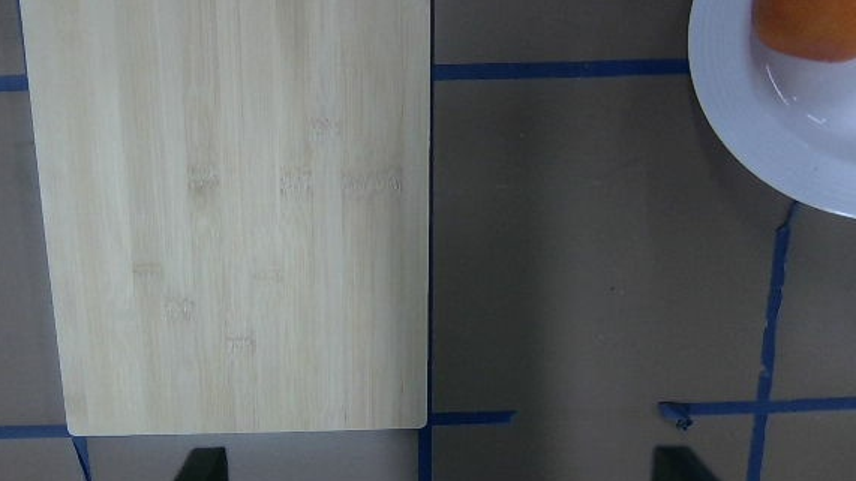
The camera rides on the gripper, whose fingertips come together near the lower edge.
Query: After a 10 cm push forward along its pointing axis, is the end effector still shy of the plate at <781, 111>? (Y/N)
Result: Y
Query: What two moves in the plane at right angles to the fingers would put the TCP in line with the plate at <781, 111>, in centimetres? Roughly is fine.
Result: 24 right, 9 up
